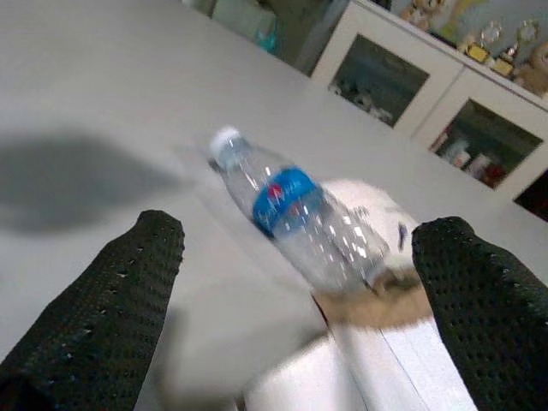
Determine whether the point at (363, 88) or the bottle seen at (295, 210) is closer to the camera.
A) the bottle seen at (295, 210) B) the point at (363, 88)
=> A
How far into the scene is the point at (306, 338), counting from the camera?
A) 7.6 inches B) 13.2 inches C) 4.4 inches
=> A
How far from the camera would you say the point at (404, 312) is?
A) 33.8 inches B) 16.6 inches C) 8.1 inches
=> C
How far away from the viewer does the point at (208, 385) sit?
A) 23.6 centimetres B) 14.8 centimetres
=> B
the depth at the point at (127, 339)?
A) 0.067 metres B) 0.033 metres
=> A
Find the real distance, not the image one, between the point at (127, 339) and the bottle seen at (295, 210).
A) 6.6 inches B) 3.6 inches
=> A
